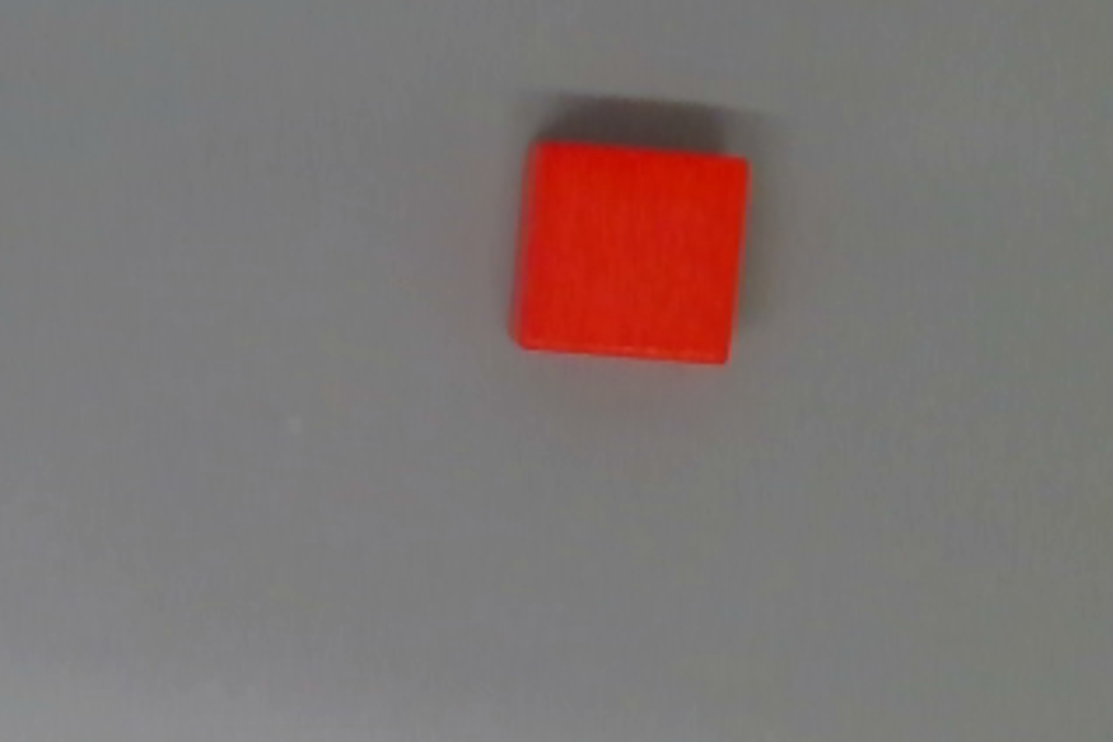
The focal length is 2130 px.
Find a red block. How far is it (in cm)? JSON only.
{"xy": [631, 239], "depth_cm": 44.3}
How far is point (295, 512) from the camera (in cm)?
46.6
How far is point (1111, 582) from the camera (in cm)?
47.1
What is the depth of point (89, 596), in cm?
46.7
